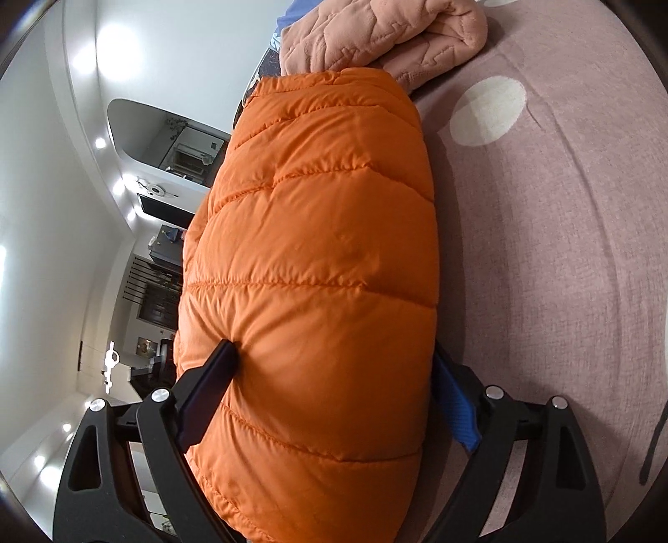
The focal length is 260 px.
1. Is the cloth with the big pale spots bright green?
No, the spotted cloth is a dusty pinkish mauve.
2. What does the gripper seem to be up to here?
It seems to be grasping or handling a padded fabric item, perhaps to fold or move it.
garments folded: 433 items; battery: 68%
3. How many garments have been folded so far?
433 items
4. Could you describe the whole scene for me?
A dark two-jawed gripper is around a puffy orange quilted item lying on a dusty pink cloth with pale spots. A folded pink quilted item sits just beyond it. The background is a bright room with white walls and ceiling lights, tilted sideways in the view.
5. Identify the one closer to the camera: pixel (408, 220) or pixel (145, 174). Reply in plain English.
Pixel (408, 220) is the nearer one.
